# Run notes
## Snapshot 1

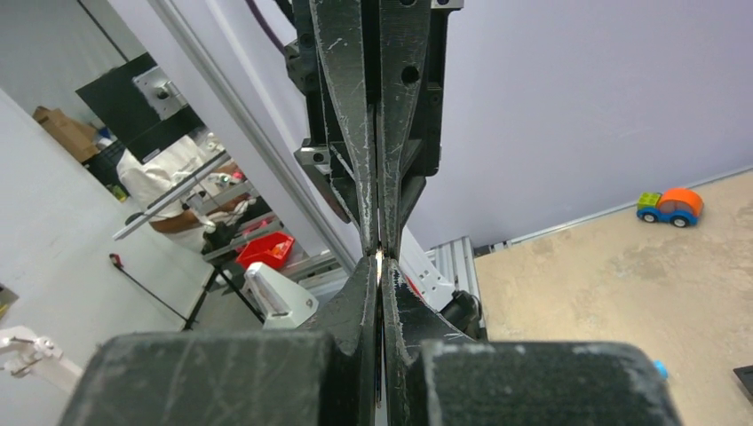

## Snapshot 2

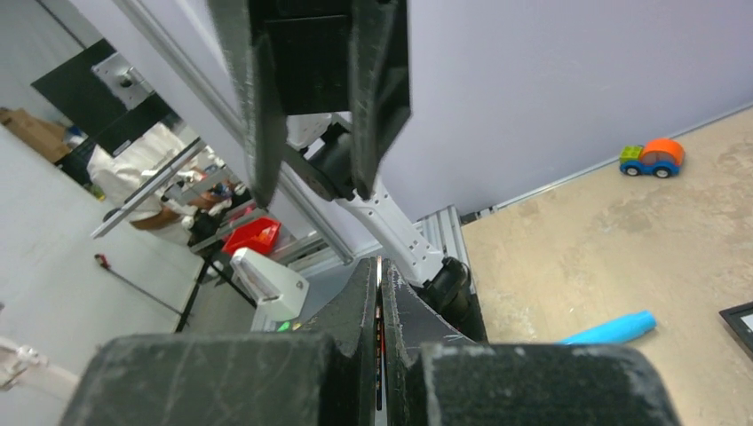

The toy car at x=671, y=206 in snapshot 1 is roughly 0.063 meters across.
